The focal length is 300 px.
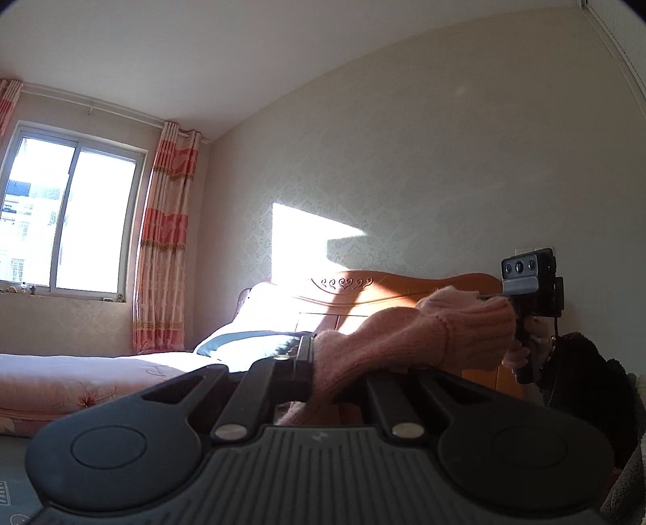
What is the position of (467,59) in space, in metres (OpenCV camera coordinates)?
(0.800, -1.157, 1.180)

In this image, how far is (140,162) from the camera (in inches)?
90.88

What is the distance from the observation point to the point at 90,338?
188.7 cm

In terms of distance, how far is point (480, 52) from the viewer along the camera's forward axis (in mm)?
1128

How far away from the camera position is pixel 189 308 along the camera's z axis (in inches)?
102.74

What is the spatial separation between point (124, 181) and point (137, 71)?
1.024 meters

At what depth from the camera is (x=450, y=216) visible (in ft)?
4.112

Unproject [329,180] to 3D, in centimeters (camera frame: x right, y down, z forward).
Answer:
(5.5, -55.0, 173.4)

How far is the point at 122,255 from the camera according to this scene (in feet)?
7.337

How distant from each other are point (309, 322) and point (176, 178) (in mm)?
1938

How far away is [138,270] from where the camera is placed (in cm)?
214.0

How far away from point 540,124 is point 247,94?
2.129 metres

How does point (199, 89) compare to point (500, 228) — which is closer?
point (500, 228)

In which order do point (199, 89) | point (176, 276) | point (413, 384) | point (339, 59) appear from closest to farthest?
point (413, 384)
point (339, 59)
point (199, 89)
point (176, 276)

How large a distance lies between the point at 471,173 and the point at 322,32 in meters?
1.314

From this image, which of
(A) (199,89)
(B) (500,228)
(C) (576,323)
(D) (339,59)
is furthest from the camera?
(A) (199,89)

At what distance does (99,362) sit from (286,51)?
2147 millimetres

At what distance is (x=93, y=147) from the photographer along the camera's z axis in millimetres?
1947

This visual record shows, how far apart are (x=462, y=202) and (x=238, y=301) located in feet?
5.108

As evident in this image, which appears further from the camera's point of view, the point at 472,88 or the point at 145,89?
the point at 145,89

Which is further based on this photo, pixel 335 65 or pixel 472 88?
pixel 335 65

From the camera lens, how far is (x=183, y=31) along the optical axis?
1.351 meters

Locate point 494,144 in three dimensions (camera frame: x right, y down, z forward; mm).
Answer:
(794, -585, 1116)
